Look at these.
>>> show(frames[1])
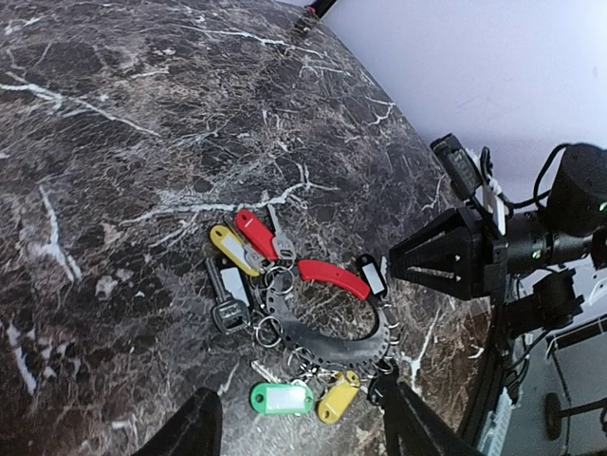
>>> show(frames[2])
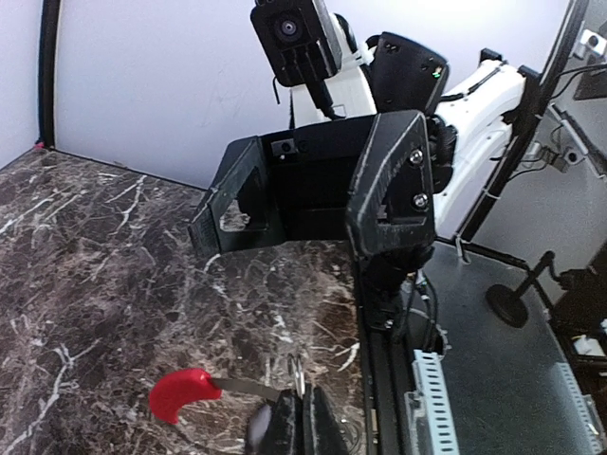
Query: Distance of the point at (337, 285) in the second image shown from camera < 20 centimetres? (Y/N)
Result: N
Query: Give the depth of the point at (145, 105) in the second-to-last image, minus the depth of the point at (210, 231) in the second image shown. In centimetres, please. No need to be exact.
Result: 11 centimetres
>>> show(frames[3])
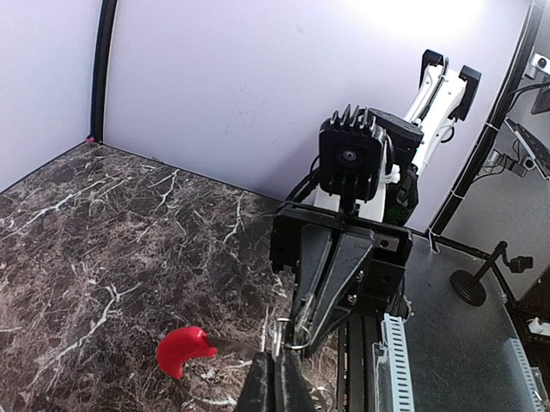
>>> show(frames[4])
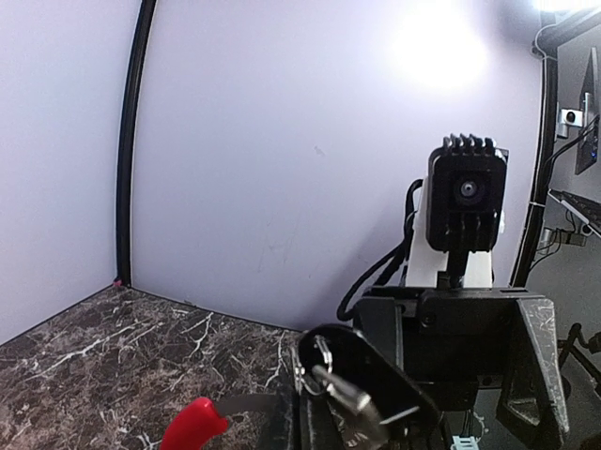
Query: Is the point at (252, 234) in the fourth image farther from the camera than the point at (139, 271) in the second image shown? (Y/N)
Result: Y
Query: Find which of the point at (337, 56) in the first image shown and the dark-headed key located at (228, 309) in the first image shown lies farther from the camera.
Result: The point at (337, 56) in the first image shown
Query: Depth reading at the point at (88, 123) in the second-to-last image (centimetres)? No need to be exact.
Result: 72 centimetres
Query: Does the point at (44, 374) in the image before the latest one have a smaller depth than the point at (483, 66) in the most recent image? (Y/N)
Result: Y
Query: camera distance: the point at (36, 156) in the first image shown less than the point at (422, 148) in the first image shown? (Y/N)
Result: Y
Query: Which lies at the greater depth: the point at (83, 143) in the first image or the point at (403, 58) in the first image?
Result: The point at (403, 58) in the first image
